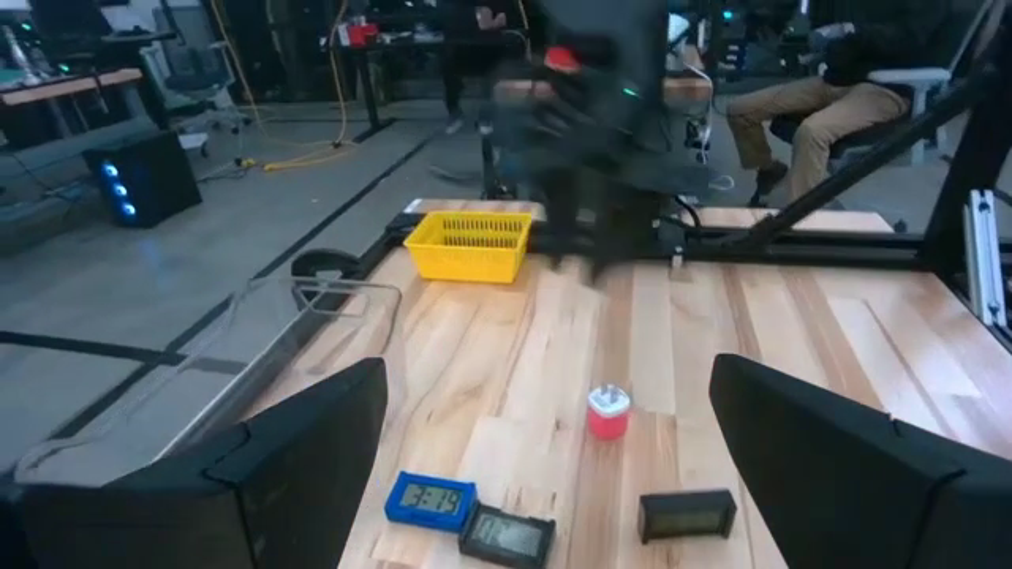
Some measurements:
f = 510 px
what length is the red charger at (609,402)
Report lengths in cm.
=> 4.7 cm.
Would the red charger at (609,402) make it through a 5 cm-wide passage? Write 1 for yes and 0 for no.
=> 1
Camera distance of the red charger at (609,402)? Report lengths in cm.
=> 42.9 cm.
